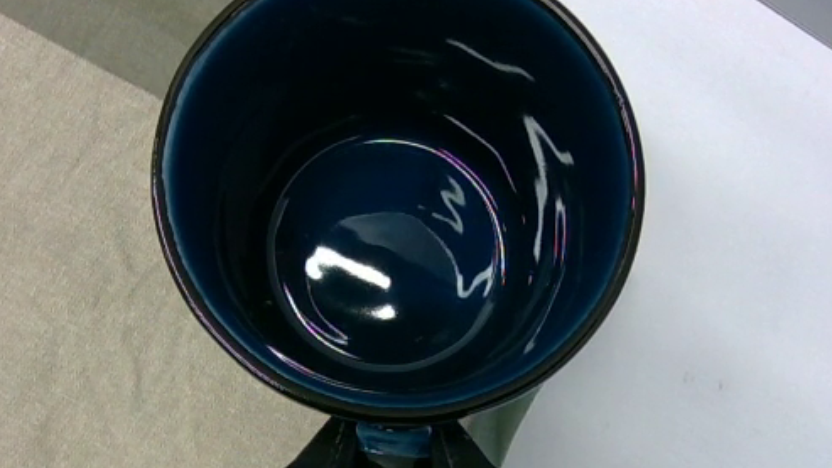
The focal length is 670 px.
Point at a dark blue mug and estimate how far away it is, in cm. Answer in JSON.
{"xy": [400, 156], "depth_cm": 15.7}
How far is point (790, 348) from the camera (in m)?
0.233
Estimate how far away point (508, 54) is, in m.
0.131
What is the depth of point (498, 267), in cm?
15.7
